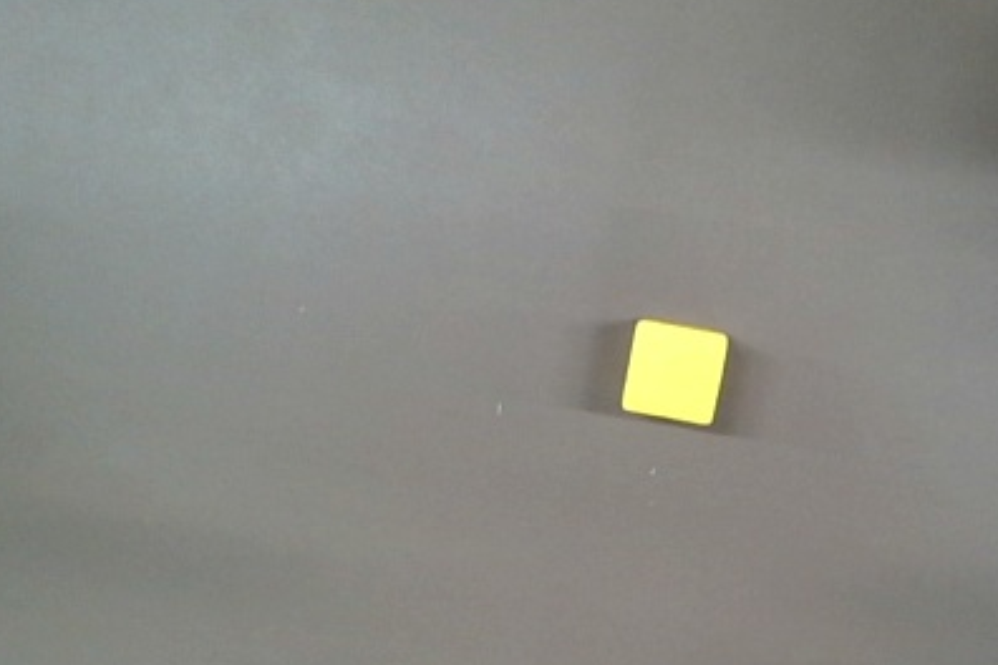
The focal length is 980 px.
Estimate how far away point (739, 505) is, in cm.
57.9
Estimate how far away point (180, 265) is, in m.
0.58
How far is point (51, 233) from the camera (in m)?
0.58
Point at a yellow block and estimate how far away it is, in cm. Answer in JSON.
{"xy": [676, 363], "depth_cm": 52.1}
